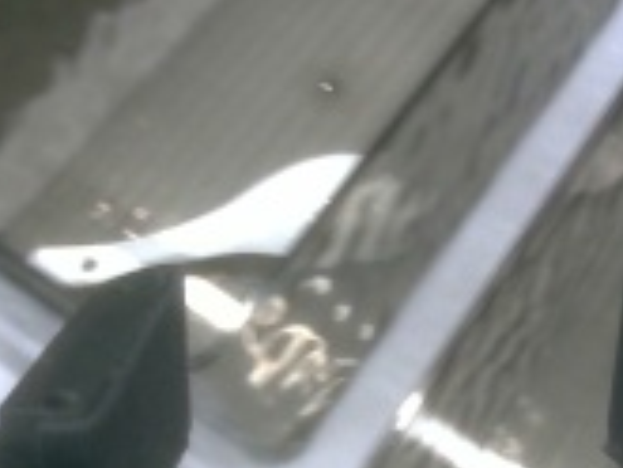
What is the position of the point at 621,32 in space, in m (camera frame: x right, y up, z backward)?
(0.114, 0.074, -0.302)

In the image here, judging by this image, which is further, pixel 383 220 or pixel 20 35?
pixel 20 35

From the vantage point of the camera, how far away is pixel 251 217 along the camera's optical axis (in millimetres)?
279

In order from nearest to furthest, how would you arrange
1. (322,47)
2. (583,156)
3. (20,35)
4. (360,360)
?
(583,156) < (360,360) < (20,35) < (322,47)

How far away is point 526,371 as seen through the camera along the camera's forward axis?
229 mm

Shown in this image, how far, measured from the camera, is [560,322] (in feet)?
0.777

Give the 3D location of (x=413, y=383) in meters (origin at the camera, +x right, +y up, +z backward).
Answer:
(0.031, -0.045, -0.246)

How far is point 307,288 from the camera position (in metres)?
0.200

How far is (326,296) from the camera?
21.0cm

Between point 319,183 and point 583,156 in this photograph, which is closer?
point 583,156

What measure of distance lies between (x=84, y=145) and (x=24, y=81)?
3.8cm

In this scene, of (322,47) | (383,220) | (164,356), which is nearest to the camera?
(164,356)

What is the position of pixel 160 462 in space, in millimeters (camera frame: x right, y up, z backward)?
(-16, -24, -87)

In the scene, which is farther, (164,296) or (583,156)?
(583,156)

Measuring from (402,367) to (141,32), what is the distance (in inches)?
6.75

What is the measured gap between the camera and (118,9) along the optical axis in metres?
0.313

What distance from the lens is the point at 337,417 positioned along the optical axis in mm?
245

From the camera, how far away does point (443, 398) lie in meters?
0.172

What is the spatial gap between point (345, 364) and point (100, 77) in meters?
0.155

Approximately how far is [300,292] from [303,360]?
0.026 meters

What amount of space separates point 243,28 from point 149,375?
27.7 centimetres

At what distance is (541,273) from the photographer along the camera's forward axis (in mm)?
198

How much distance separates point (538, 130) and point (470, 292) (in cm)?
6.7
